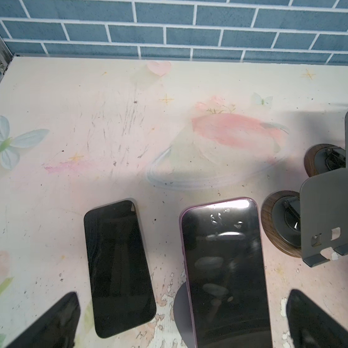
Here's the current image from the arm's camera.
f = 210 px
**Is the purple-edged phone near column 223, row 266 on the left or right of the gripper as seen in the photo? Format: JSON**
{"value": "right"}

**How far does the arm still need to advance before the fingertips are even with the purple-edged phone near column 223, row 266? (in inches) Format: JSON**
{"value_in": 2.7}

